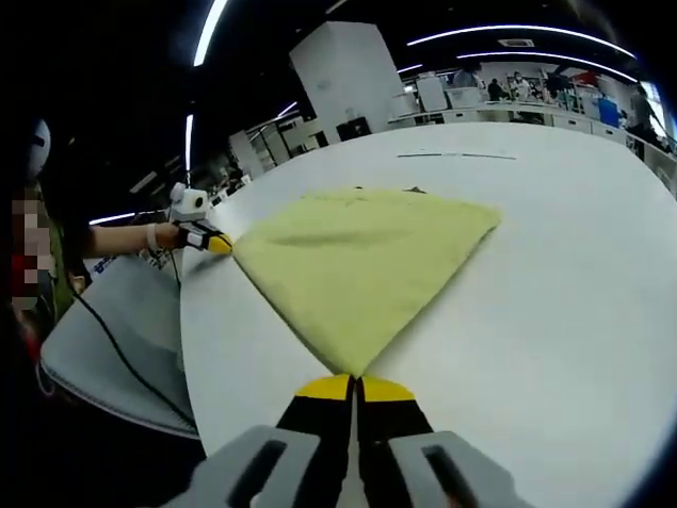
Input: The spot at (358, 81) or the spot at (244, 130): which one is farther away from the camera?
Output: The spot at (244, 130).
Input: Could you estimate how far the spot at (496, 180) is from the camera? Give it in cm.
Output: 24.0 centimeters.
Input: How much distance separates the camera from the spot at (422, 107)? Give it in cm.
Output: 199.1 centimeters.
Input: How far back from the lens is the spot at (426, 171)? Give it in cm.
Output: 34.3 centimeters.
Input: Estimate the camera's range to the spot at (407, 239). Give it in cm.
Output: 18.9 centimeters.
Input: Estimate depth: the spot at (436, 185). Give it in cm.
Output: 28.4 centimeters.
Input: What's the as-the-crow-flies distance from the spot at (358, 81) to the spot at (426, 171)? Give it in cm.
Output: 288.5 centimeters.
